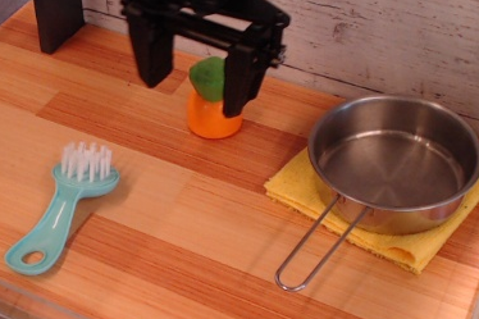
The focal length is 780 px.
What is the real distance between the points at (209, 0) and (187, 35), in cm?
3.4
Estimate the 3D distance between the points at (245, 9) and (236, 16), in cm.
0.8
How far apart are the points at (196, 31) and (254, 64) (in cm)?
4.0
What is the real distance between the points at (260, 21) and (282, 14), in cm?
1.4
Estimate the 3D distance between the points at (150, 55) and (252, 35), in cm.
6.9
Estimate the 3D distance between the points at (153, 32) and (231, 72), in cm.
5.5
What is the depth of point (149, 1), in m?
0.431
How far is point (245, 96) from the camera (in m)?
0.427
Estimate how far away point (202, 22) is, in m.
0.429
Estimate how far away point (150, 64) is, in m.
0.453
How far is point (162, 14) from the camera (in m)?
0.432
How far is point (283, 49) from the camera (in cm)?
41.3
